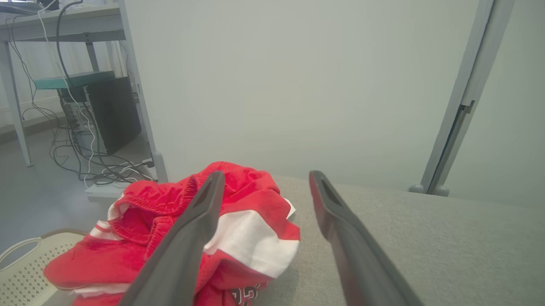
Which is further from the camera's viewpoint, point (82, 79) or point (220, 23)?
point (82, 79)

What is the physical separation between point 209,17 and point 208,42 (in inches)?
2.57

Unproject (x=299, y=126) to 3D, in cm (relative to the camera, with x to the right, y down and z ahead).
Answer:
(8.2, -8.1, 66.4)

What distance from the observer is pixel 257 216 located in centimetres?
16.3

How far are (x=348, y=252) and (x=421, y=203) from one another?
0.377 meters

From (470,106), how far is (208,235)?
2.365 feet

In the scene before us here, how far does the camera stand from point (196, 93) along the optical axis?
706 millimetres

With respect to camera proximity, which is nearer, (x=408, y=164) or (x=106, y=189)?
(x=408, y=164)

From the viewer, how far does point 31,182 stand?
1.096 m

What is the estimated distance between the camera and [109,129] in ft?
4.484

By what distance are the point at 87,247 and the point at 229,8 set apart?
2.061 feet

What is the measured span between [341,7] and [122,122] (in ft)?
5.186

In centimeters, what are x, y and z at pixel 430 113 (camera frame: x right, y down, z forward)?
(41.9, -10.4, 56.4)

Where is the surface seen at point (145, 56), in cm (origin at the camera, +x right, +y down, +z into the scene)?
(-41.9, -32.1, 70.0)

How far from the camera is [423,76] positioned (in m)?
0.536

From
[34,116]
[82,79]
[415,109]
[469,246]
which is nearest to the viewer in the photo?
[469,246]

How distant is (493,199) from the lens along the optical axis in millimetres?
603

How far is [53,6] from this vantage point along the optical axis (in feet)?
2.641

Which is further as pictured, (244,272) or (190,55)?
(190,55)

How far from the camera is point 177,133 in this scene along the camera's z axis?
788mm

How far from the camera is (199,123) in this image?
74.8 cm

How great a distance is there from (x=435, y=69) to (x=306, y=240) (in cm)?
54.6

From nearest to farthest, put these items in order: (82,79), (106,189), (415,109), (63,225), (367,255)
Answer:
(367,255)
(415,109)
(63,225)
(106,189)
(82,79)
